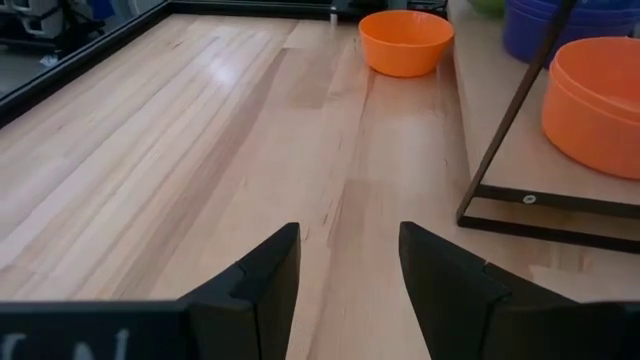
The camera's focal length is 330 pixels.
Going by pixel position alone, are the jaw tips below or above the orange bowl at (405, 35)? below
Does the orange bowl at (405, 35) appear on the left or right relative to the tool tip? right
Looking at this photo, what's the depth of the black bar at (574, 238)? 24.0 cm
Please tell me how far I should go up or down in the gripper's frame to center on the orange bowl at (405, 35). 9.6 cm up
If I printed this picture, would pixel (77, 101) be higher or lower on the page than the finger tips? higher
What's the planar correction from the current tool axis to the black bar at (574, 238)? 17.8 cm to the right and 6.5 cm down
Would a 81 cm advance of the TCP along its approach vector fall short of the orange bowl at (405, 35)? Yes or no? no
